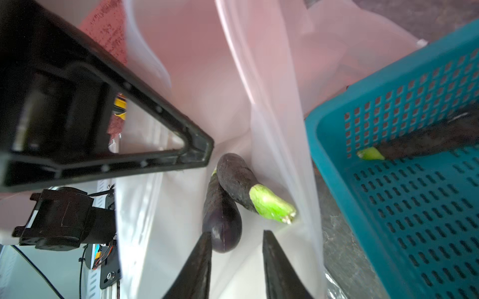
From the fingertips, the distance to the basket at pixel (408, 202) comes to 0.220 metres.
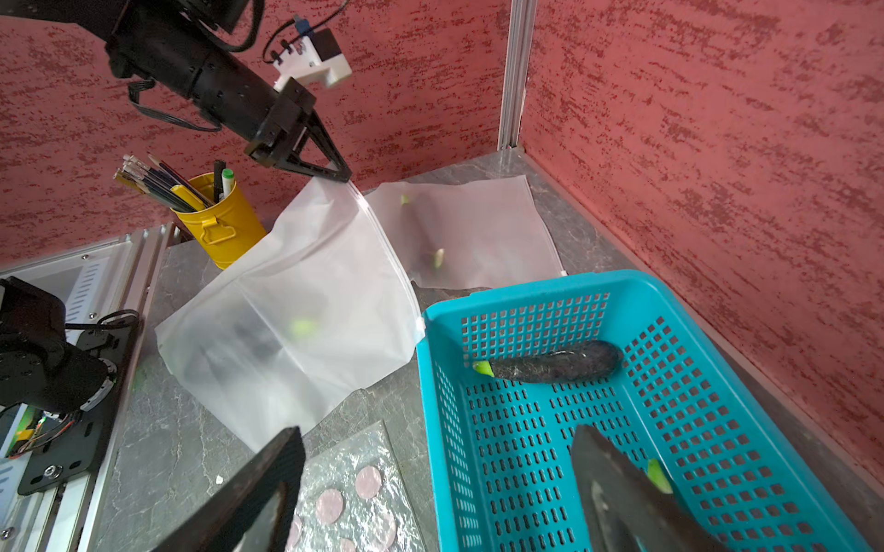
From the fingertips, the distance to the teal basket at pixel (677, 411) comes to 0.320 metres.
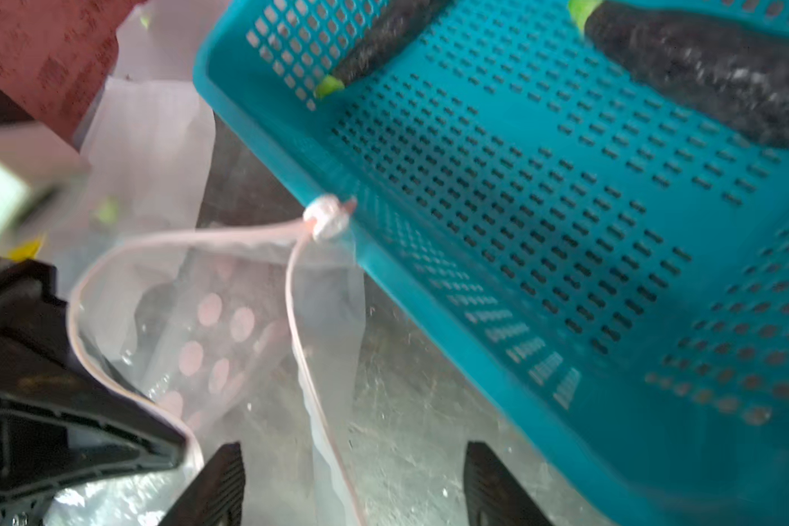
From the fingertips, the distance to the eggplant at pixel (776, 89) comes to 0.244 metres.
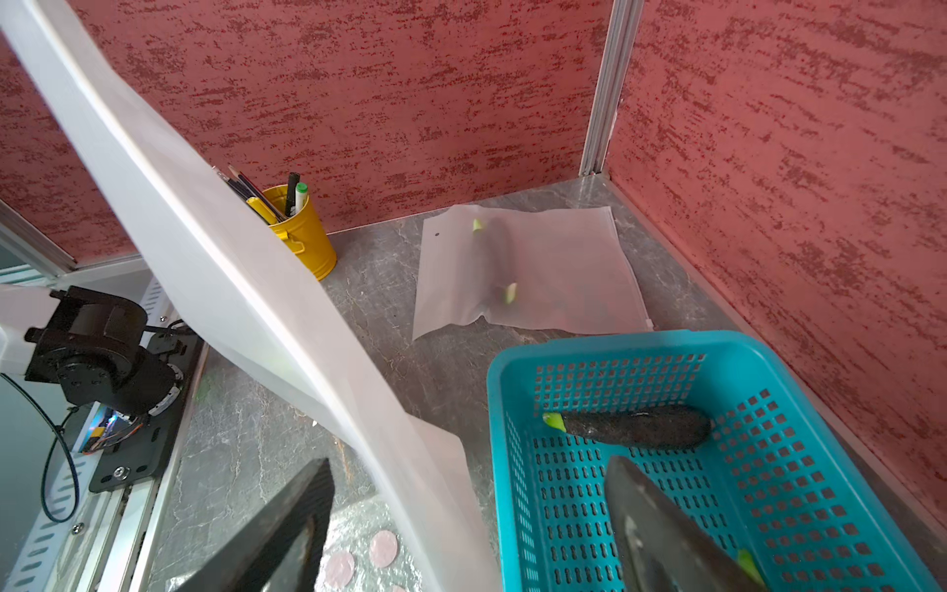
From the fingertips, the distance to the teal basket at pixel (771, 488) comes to 0.344 metres.
